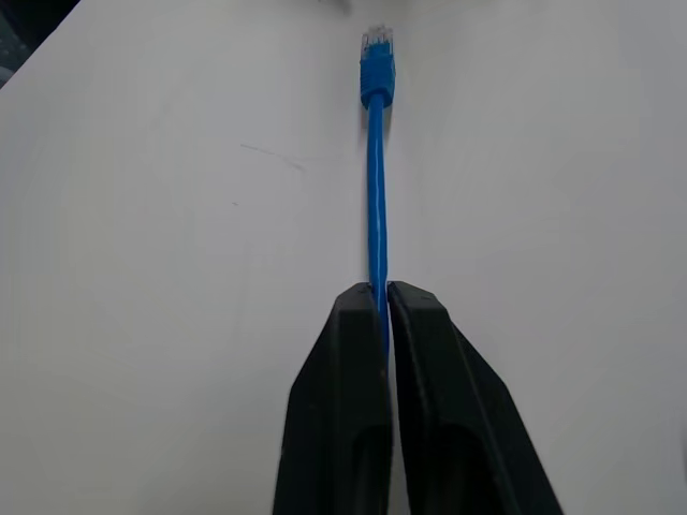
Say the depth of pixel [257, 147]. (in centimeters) Its depth is about 14.8 centimetres.
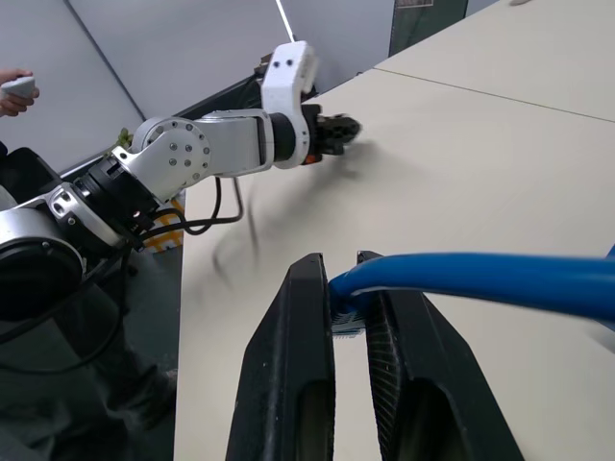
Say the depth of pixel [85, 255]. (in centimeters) Its depth is about 28.2 centimetres.
